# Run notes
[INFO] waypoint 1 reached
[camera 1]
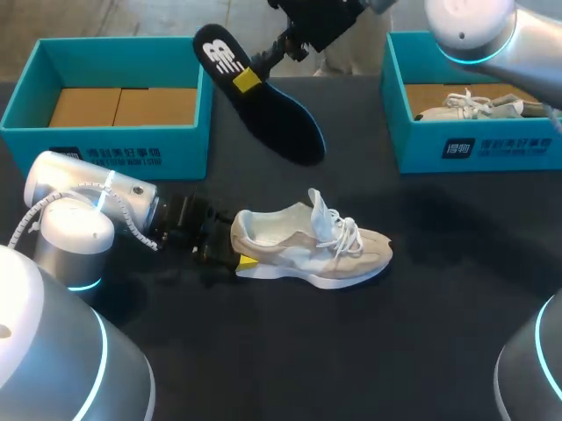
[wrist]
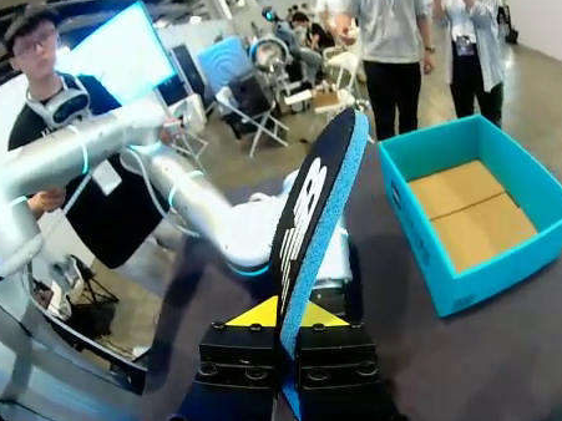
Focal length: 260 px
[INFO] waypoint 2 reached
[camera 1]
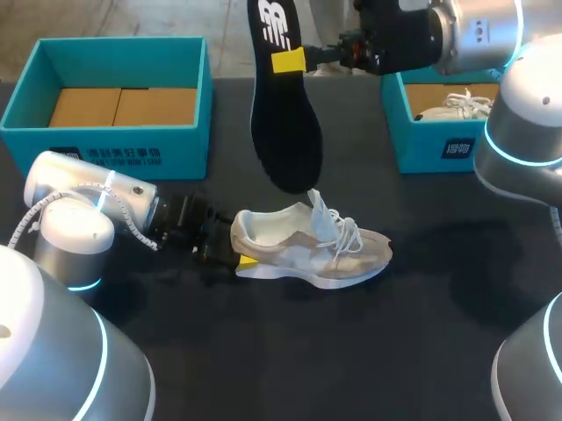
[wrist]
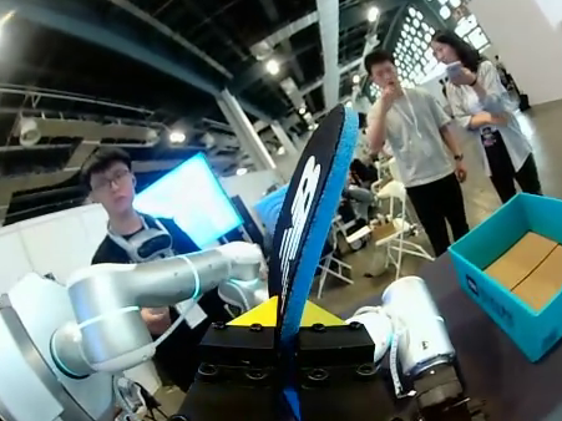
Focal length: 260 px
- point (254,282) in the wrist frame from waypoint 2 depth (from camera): 673 millimetres.
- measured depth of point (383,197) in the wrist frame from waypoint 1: 628 millimetres.
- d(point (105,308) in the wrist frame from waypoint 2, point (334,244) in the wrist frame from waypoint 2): 2721 millimetres.
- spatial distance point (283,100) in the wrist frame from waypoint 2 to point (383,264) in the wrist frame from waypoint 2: 6018 millimetres.
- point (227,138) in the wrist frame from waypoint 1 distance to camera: 3617 millimetres.
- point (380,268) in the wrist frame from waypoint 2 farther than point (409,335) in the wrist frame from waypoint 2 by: 2253 millimetres.
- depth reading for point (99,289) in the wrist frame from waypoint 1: 2021 millimetres.
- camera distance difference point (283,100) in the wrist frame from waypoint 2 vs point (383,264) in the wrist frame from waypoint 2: 4546 millimetres.
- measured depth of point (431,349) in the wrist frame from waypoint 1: 334 millimetres.
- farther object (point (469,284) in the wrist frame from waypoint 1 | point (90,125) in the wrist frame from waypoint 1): Point (90,125) in the wrist frame from waypoint 1.
